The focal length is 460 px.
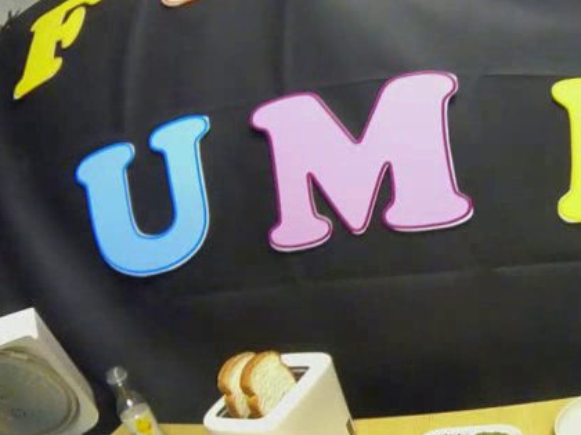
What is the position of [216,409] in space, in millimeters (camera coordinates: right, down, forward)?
(-114, 265, 528)

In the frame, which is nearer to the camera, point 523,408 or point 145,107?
point 523,408

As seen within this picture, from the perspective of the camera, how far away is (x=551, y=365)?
66.5 centimetres

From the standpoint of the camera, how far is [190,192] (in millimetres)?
834

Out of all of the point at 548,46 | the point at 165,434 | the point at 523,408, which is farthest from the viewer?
the point at 165,434

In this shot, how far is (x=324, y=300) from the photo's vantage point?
2.565 feet

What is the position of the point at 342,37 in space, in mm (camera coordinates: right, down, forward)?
(57, -376, 761)

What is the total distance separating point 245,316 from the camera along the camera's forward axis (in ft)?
2.697

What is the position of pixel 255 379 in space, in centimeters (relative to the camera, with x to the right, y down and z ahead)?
(-5.4, 21.7, 52.0)

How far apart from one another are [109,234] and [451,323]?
714 millimetres

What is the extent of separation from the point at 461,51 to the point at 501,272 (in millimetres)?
463

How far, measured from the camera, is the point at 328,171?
771 mm

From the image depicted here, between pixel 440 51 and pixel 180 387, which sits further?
pixel 180 387

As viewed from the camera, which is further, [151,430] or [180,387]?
[180,387]

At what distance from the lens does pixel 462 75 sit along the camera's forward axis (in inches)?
27.80

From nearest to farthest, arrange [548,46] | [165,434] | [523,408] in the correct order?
[523,408], [548,46], [165,434]

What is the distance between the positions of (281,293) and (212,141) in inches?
13.66

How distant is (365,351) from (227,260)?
1.053 feet

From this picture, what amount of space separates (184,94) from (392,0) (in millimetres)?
422

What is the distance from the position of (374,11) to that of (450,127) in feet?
0.997

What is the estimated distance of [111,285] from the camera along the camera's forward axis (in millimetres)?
893

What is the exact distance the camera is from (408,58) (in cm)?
73.1

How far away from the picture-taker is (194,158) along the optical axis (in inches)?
32.65
